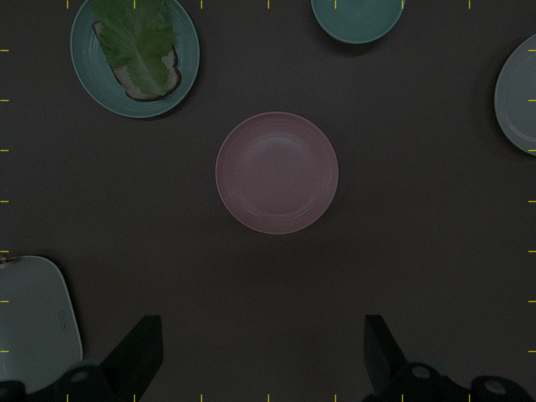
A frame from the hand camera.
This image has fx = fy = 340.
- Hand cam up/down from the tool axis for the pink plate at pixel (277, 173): Up
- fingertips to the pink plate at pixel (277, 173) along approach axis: 41 cm
